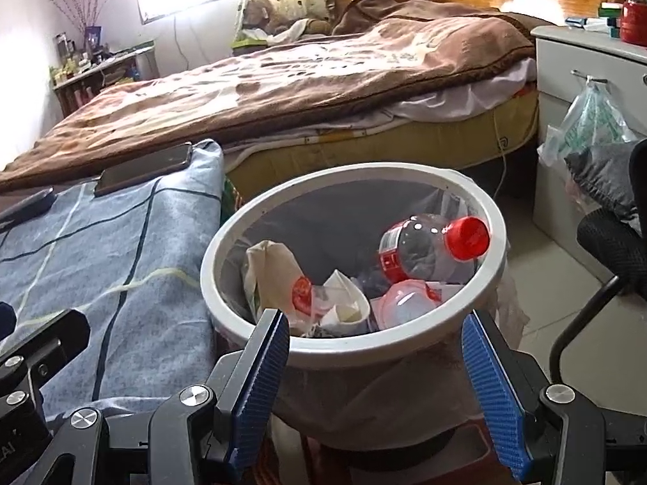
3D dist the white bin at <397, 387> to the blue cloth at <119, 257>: 11.0 inches
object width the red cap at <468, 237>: 1.2 inches
